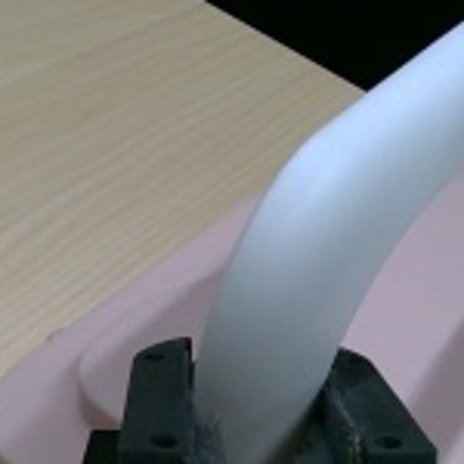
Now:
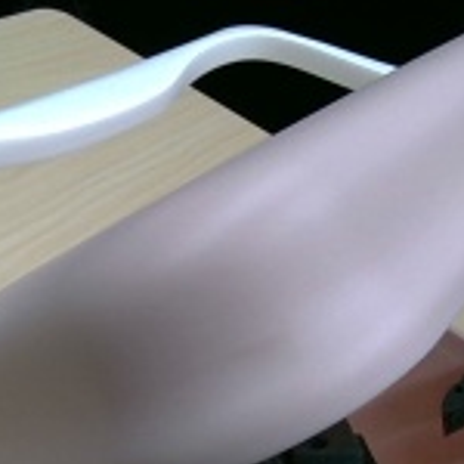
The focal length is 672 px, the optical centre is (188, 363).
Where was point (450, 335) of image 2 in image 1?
out of view
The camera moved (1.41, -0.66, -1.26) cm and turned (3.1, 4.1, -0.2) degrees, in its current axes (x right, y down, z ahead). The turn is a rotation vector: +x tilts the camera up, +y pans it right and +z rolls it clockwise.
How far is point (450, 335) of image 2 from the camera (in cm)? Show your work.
Same point in image 1: out of view, so can't triangulate
Estimated depth: about 28.6 cm
